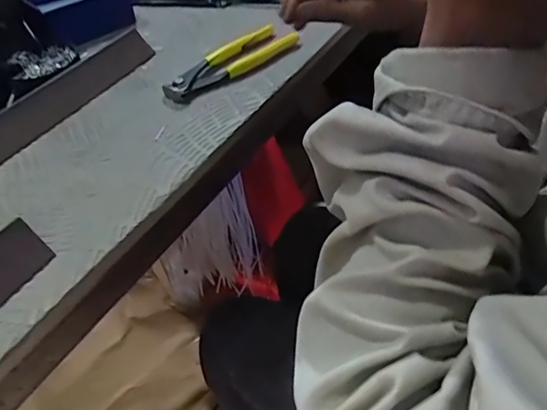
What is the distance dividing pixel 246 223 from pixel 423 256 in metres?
0.682

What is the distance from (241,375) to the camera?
0.514 metres

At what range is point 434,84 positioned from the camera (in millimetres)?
180

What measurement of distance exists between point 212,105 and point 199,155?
0.248ft

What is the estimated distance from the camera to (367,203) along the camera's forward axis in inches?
8.07

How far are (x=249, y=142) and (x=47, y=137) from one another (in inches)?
7.22

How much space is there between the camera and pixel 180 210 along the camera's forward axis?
39.6 centimetres

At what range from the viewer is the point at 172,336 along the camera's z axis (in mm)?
1065

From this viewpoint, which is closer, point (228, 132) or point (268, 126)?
point (228, 132)

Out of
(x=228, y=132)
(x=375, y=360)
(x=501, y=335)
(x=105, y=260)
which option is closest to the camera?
(x=501, y=335)

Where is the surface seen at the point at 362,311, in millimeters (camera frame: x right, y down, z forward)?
(37, 45, 202)

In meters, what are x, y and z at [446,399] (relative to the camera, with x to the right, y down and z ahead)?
(0.061, 0.068, 0.169)

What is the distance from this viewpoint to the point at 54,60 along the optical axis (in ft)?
1.724

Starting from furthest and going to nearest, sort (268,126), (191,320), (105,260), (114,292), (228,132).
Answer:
(191,320) → (268,126) → (228,132) → (114,292) → (105,260)

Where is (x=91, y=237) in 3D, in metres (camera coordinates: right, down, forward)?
(-0.130, 0.023, 0.342)

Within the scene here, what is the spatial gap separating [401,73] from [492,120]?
0.131 ft

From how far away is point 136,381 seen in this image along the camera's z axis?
97.2 centimetres

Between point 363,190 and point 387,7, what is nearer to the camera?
point 363,190

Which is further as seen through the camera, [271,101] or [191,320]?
[191,320]

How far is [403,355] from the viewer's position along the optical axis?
0.607ft

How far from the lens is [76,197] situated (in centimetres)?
37.8

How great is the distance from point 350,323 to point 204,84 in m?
0.333

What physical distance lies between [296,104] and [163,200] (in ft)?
0.751
